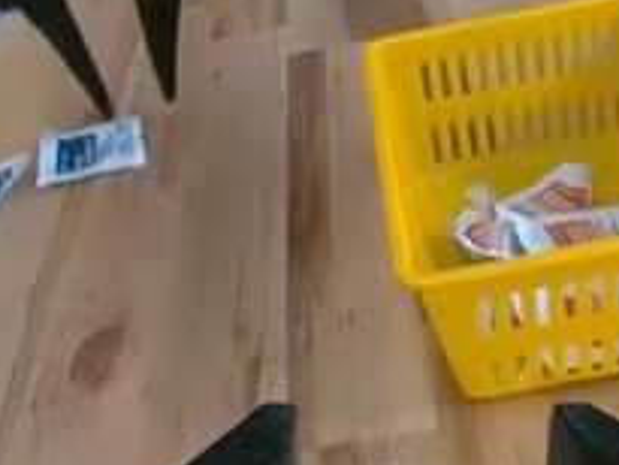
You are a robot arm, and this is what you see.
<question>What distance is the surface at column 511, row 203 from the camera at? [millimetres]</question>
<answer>350 millimetres.</answer>
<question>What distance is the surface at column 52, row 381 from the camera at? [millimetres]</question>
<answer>328 millimetres.</answer>
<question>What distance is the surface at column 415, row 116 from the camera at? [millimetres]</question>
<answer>372 millimetres.</answer>
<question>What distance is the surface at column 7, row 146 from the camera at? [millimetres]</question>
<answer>484 millimetres.</answer>
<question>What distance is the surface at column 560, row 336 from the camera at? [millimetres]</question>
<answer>261 millimetres.</answer>
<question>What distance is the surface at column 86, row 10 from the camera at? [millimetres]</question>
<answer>623 millimetres.</answer>
